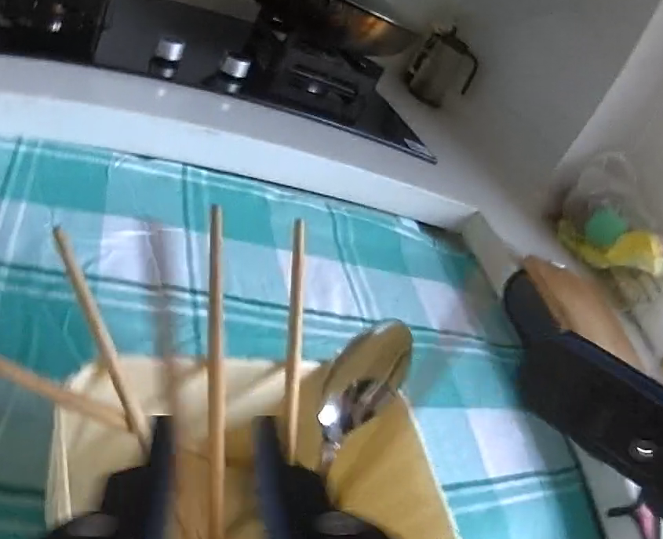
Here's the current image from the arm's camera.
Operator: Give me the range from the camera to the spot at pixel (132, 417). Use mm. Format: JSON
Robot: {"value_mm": 167}
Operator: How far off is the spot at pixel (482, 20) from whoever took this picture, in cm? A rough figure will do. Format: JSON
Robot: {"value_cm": 99}
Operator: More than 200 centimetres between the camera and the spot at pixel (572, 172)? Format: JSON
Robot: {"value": false}
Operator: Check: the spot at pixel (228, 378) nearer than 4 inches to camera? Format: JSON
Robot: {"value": false}
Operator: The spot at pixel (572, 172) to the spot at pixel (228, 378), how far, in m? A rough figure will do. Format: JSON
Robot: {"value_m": 0.86}
